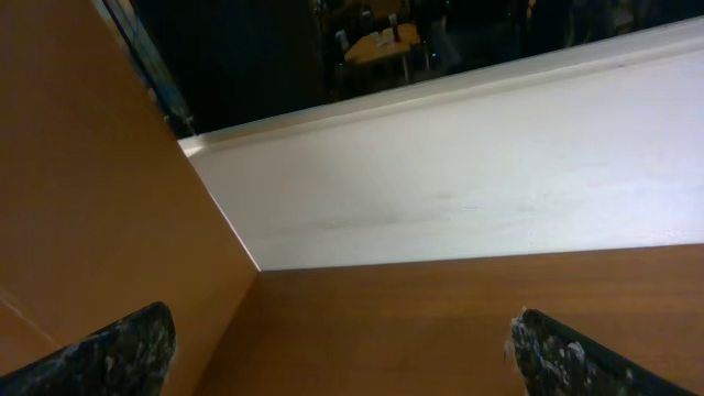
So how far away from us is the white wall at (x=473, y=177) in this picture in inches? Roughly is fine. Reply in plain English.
Approximately 27 in.
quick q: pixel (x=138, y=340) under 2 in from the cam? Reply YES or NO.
NO
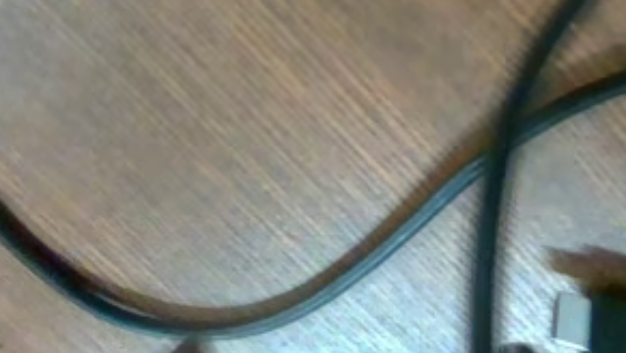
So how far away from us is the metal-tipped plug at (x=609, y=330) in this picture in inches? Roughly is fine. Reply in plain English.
Approximately 7 in.
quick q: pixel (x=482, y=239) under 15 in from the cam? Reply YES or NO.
YES
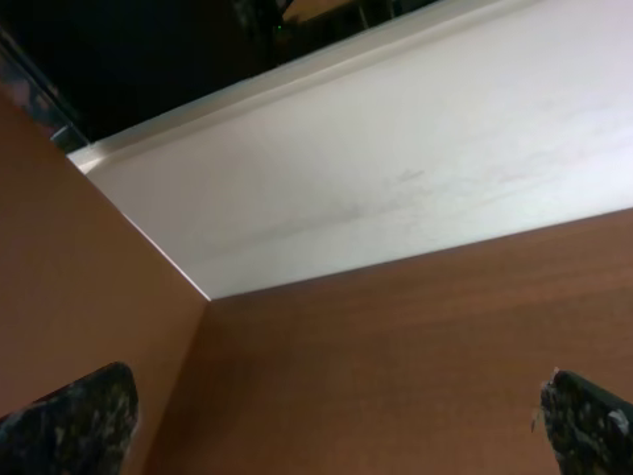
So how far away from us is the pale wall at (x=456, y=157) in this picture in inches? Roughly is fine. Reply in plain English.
Approximately 25 in.
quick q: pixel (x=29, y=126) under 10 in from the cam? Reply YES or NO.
NO
